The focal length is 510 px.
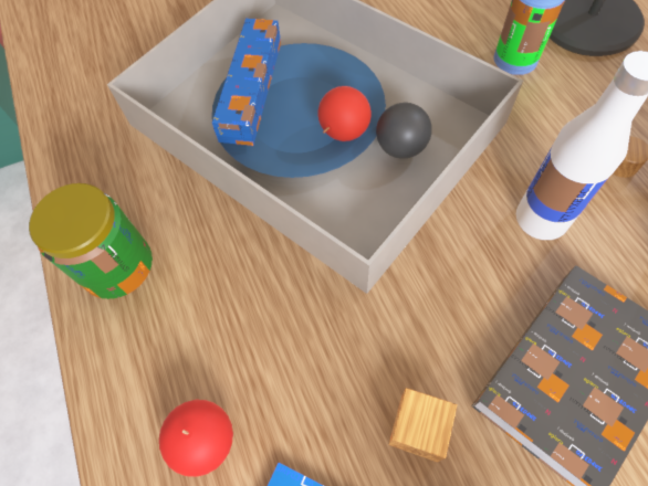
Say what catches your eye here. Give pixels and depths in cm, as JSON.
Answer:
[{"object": "block", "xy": [422, 425], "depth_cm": 45.3}, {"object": "bottle", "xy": [587, 150], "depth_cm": 45.4}, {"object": "book", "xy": [582, 381], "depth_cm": 47.9}, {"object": "box", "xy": [248, 83], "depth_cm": 63.1}]

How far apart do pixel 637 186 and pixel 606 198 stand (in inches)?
1.69

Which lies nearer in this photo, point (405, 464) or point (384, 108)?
point (405, 464)

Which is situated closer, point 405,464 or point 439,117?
point 405,464

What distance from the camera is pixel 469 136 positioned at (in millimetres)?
652

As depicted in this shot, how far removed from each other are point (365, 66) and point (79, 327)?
1.586ft

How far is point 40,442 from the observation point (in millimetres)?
1176

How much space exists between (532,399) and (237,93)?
470 mm

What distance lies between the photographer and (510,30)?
2.144 ft

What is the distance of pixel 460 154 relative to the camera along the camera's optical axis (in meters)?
0.55

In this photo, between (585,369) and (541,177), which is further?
(541,177)

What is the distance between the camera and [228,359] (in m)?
0.54

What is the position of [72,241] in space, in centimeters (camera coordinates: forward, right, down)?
(47.5, -23.6, -0.2)

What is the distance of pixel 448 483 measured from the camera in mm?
474

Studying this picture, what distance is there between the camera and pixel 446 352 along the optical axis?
0.53 meters

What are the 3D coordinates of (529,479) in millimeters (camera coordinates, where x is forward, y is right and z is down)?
(472, 190, 220)

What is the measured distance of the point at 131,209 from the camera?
2.061 feet

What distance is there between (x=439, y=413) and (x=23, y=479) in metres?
1.11
